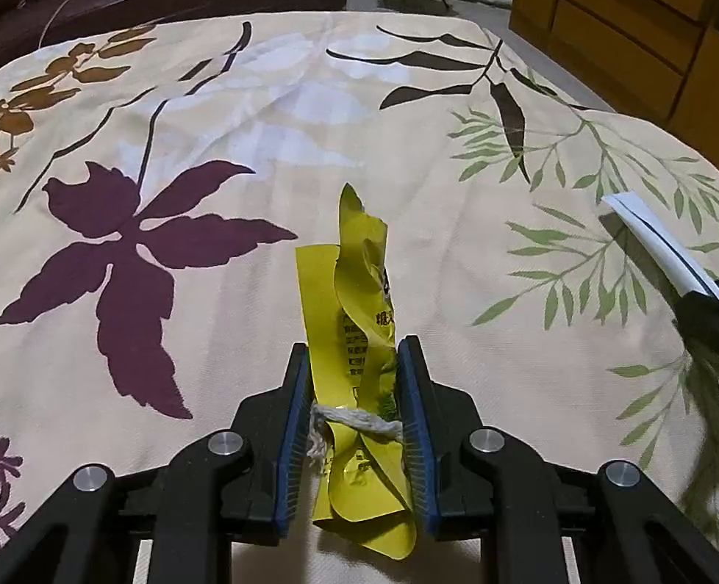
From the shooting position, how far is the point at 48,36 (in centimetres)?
112.5

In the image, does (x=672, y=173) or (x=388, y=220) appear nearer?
(x=388, y=220)

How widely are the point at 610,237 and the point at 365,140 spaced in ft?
0.413

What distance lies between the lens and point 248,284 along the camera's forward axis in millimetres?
158

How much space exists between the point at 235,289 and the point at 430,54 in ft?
0.837

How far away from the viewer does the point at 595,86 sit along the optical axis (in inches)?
56.62

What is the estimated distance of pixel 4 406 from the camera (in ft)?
0.395

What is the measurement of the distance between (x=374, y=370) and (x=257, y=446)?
0.037 meters

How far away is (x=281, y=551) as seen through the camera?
10.8 centimetres

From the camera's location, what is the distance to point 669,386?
138 millimetres

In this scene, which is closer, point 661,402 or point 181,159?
point 661,402

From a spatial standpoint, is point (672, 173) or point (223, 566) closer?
point (223, 566)

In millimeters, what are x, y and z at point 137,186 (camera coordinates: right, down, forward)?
(-103, -47, 188)

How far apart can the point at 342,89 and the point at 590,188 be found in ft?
0.475

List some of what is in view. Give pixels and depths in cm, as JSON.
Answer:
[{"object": "white packet", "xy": [653, 241], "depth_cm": 16.6}, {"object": "crumpled yellow wrapper", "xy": [357, 311], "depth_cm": 10.8}, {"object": "floral tablecloth", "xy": [172, 134], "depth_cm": 20.7}]

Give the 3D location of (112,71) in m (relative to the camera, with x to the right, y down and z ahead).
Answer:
(-0.204, -0.175, 0.297)

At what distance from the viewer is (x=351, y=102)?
230 mm

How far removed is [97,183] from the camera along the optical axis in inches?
7.43
